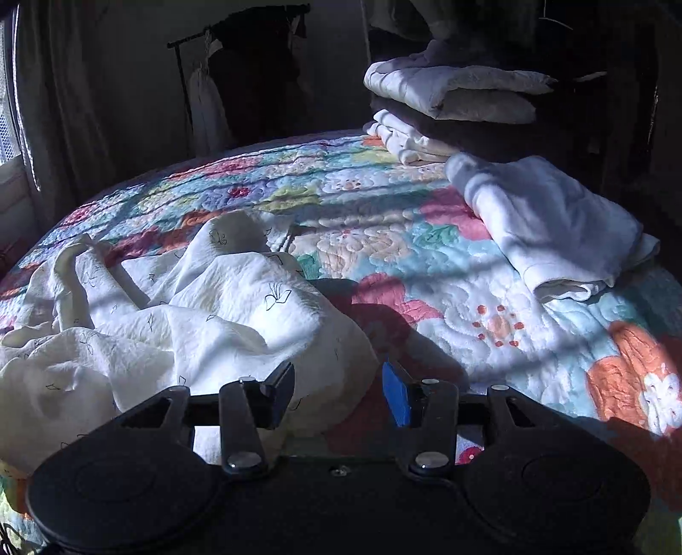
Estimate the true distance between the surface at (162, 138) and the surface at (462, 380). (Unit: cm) 158.1 cm
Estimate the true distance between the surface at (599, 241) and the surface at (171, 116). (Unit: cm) 160.7 cm
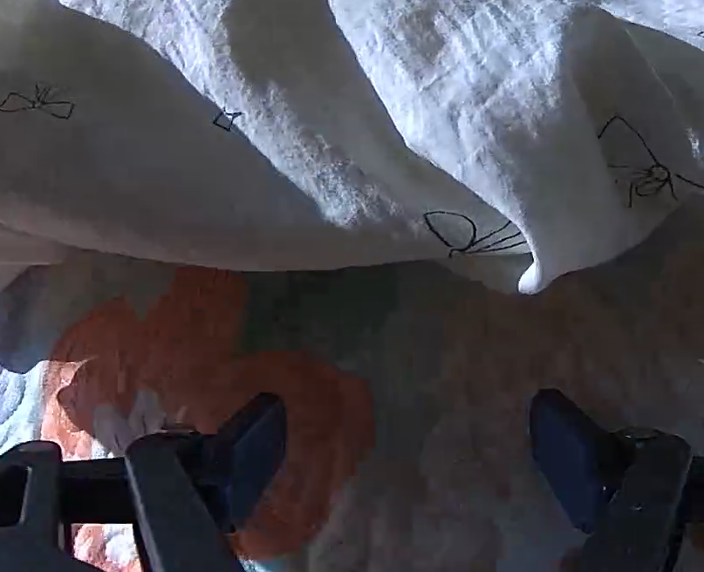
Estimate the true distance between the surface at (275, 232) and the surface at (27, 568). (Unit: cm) 10.3 cm
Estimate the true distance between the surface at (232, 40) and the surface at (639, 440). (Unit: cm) 12.0 cm
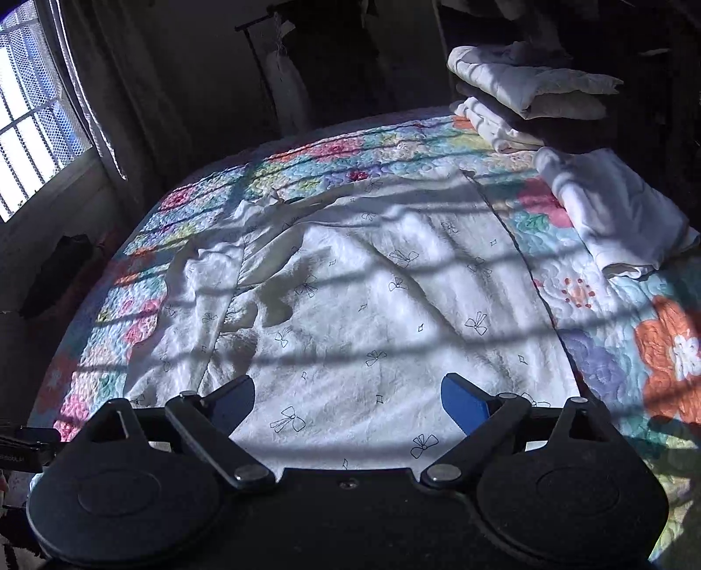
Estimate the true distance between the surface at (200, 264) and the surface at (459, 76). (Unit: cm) 82.0 cm
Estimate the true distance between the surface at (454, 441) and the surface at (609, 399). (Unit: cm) 18.6 cm
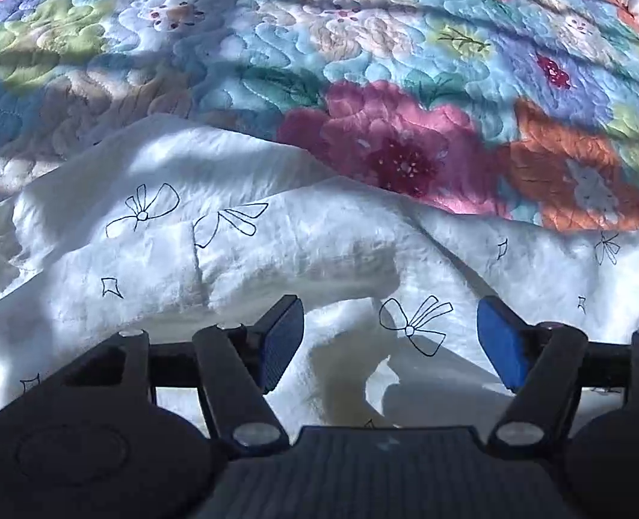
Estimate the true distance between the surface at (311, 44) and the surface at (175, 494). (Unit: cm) 33.9 cm
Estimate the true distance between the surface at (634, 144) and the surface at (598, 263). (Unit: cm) 20.9 cm
